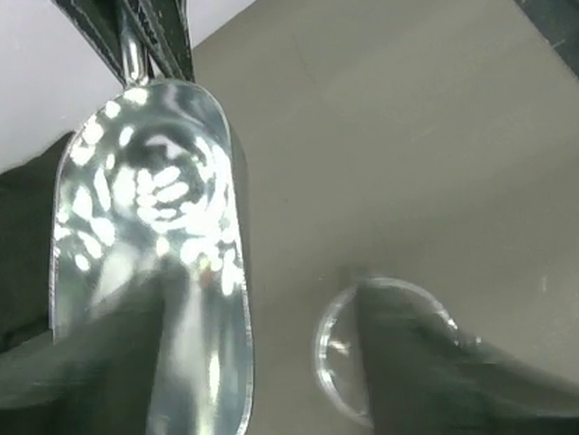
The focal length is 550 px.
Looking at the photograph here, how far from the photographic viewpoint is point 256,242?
1.661 ft

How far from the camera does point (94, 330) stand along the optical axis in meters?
0.099

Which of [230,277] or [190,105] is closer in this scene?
[230,277]

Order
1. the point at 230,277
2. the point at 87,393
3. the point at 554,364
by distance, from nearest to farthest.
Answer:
the point at 87,393
the point at 230,277
the point at 554,364

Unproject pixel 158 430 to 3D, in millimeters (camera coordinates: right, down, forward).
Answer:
(-32, 51, 130)

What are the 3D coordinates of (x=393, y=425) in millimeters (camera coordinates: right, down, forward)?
(20, 41, 109)

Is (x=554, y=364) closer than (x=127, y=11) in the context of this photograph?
No

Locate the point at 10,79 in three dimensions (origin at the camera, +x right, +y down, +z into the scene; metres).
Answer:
(-0.346, -0.172, 0.651)

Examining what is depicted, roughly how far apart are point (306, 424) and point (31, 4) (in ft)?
1.707

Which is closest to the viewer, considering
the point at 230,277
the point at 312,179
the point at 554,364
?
the point at 230,277

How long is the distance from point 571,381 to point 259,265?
0.844 ft

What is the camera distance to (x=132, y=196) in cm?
14.4

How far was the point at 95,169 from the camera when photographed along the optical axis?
0.494 ft

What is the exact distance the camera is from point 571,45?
427mm

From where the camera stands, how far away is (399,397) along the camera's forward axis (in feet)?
0.338

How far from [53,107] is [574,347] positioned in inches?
25.41

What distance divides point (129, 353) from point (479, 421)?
7.1cm

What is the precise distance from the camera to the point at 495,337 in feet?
1.247

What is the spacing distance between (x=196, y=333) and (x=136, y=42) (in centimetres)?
9.6

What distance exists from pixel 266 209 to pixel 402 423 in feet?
1.370

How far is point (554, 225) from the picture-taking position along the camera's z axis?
1.268 feet

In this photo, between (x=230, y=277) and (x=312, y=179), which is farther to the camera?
(x=312, y=179)

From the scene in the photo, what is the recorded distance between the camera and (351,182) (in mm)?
478
